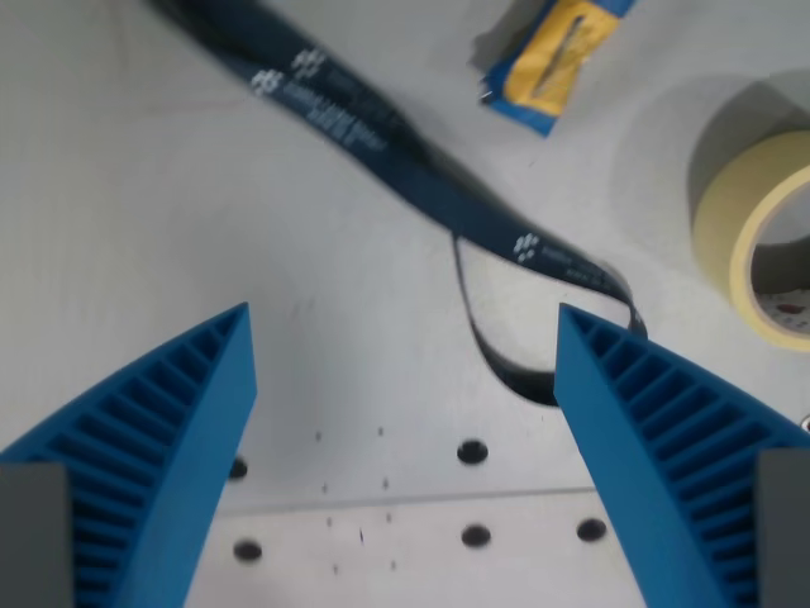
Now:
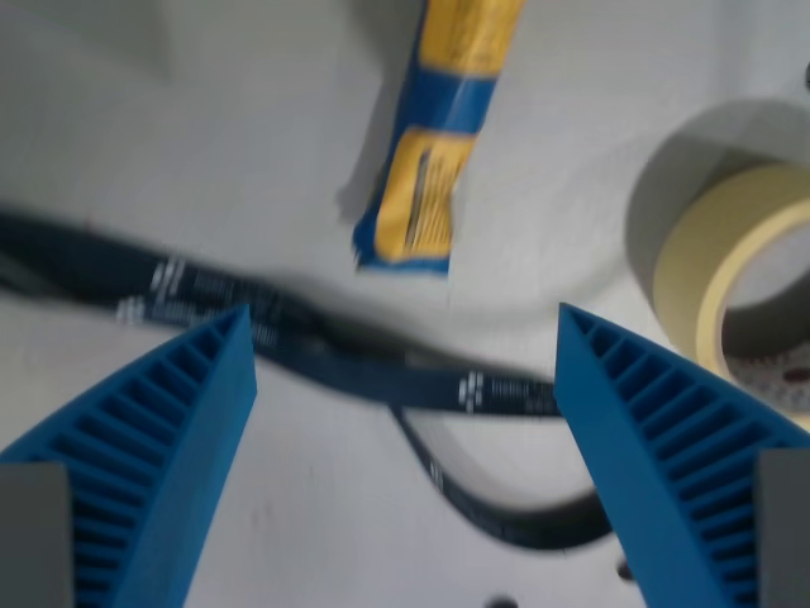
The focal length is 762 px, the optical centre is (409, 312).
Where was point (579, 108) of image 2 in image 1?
[697, 32]
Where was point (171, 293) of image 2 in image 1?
[307, 76]
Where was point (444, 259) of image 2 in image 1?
[553, 120]
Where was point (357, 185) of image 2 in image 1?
[496, 36]
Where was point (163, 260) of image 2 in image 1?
[309, 47]
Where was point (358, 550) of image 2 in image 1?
[374, 364]
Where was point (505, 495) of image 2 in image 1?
[513, 352]
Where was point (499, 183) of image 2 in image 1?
[611, 74]
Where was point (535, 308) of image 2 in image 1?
[603, 193]
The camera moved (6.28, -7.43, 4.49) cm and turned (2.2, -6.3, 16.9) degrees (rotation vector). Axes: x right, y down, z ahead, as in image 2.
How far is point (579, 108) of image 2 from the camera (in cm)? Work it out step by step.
Same point in image 1: (697, 32)
Lens distortion: small
Corrected for the turn = (697, 32) rotated by (-2.2, 6.3, -16.9) degrees = (696, -32)
Parallax in y = -32 - 108 = -140 px
Pixels from centre = -32 - 312 = -344 px
Depth = (focal length * move down - pixels from centre * move ahead) / parallax = (762 * (-7.43) - (-344) * 4.49) / (-140) = (-5661.66 - (-1544.56)) / (-140) = -4117.1 / (-140) = 29.4 cm
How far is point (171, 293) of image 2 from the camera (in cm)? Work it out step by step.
Same point in image 1: (307, 76)
Lens distortion: small
Corrected for the turn = (307, 76) rotated by (-2.2, 6.3, -16.9) degrees = (333, 137)
Parallax in x = 333 - 171 = 162 px
Pixels from centre = 333 - 409 = -76 px
Depth = (focal length * move right - pixels from centre * move ahead) / parallax = (762 * 6.28 - (-76) * 4.49) / 162 = (4785.36 - (-341.24)) / 162 = 5126.6 / 162 = 31.6 cm
